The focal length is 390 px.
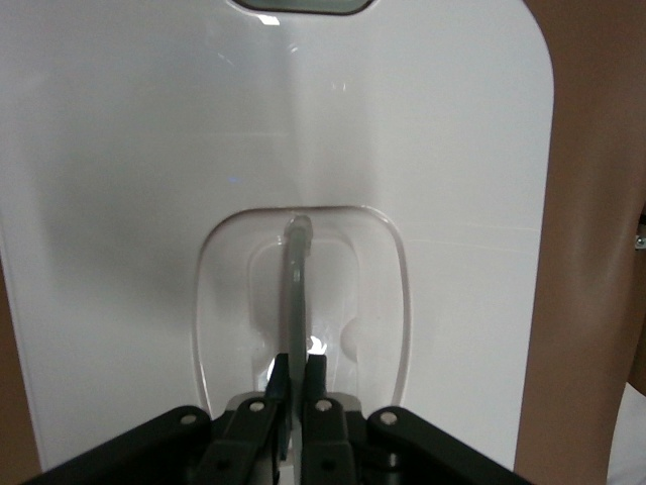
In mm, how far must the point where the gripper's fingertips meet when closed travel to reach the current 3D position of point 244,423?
58

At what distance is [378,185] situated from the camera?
20.7cm

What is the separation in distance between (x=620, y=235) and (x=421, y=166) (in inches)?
13.83

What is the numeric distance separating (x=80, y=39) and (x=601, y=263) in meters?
0.510

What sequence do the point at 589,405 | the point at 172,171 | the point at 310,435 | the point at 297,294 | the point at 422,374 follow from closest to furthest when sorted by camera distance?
the point at 310,435 → the point at 297,294 → the point at 172,171 → the point at 422,374 → the point at 589,405

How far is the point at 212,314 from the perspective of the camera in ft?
0.664

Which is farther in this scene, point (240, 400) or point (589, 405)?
point (589, 405)

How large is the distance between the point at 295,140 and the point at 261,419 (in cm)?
12.7

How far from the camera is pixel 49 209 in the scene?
0.574 ft

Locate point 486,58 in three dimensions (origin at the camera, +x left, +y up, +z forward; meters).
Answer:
(-0.078, 0.092, 0.190)

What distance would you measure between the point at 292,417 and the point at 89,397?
0.121 meters

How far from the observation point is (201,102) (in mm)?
178

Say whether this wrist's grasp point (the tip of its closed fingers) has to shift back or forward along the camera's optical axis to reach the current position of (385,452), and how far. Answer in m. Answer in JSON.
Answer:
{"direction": "back", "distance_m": 0.059}

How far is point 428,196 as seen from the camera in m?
0.216

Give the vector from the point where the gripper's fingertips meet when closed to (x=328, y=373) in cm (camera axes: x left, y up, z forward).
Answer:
(-1.2, -0.5, 4.5)

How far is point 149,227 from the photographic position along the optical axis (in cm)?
19.0

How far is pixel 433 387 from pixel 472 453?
0.152 metres

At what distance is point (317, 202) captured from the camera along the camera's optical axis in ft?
0.654

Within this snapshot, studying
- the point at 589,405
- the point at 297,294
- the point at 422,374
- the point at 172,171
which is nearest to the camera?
the point at 297,294

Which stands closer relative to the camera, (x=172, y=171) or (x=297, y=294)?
(x=297, y=294)

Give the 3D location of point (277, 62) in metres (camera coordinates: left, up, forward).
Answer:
(0.022, 0.084, 0.177)

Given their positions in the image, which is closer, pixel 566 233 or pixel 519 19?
pixel 519 19

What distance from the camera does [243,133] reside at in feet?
0.605

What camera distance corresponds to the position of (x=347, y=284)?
20.9 centimetres

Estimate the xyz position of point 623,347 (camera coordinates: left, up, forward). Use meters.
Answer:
(-0.371, -0.125, 0.483)

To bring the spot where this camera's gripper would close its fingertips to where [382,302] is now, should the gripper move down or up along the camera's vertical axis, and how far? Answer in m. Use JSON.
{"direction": "up", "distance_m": 0.031}

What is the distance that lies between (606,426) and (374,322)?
0.509m
